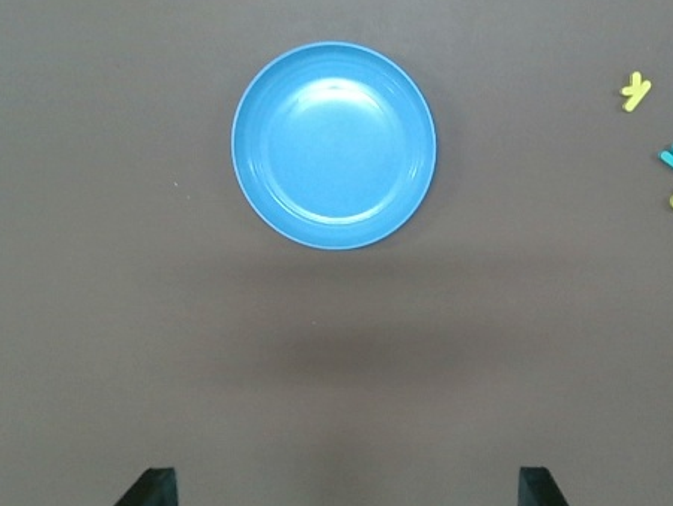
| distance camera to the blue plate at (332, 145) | 57.7 centimeters |
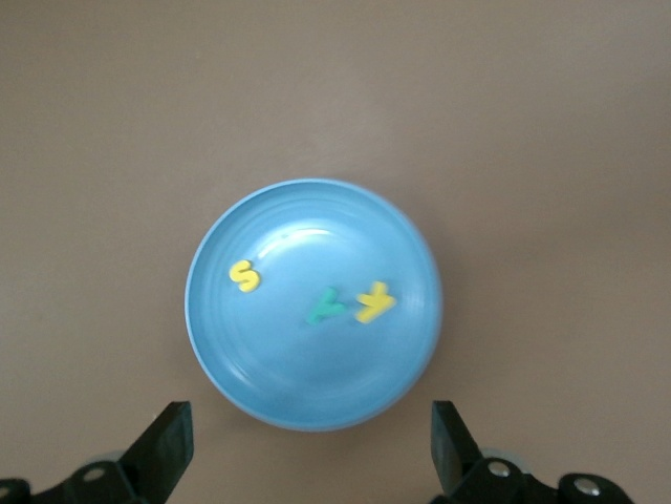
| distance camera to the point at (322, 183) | 30.9 centimeters |
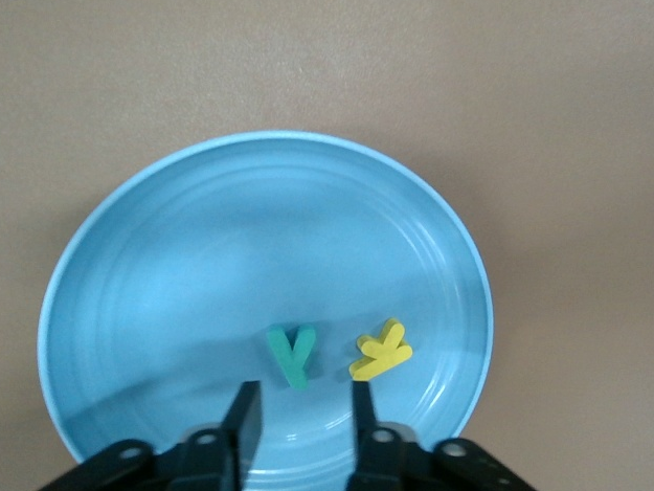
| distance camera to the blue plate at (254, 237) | 18.1 centimeters |
